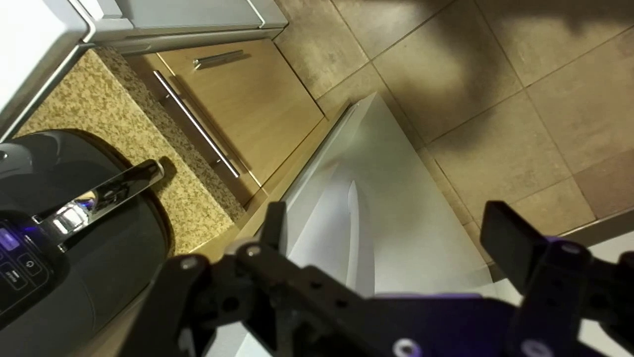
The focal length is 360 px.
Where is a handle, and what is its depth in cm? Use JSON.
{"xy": [172, 94], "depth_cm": 58.6}
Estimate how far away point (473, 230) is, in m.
1.31
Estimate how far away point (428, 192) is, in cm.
105.3
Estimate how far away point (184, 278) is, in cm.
10.0
